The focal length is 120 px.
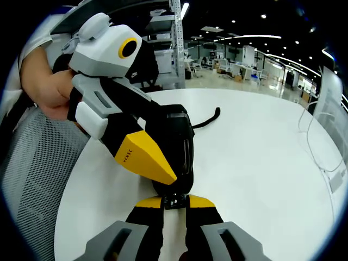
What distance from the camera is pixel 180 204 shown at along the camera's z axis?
0.372 ft

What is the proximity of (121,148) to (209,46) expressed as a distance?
5.879 m

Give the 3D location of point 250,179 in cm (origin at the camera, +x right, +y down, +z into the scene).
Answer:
(11.0, 6.1, 13.5)

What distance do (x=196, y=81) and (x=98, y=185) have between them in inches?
135.19

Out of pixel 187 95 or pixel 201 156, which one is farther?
pixel 187 95

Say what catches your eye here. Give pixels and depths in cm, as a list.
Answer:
- black tape measure [173,139]: 9.8 cm

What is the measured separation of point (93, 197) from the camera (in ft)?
0.396

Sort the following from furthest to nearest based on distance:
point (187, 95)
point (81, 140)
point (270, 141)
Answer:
point (187, 95), point (81, 140), point (270, 141)

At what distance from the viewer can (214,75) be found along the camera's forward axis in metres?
3.685

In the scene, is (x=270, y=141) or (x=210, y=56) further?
(x=210, y=56)

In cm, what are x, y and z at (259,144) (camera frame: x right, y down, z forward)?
(16.5, 1.4, 18.4)

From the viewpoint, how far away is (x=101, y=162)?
17.5cm

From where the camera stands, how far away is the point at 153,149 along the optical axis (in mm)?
81

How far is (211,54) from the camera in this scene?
4.141 meters

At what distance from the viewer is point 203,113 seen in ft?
0.900

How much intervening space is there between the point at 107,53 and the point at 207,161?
0.605ft

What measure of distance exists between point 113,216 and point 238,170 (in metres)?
0.185

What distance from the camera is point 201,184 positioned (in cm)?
14.1
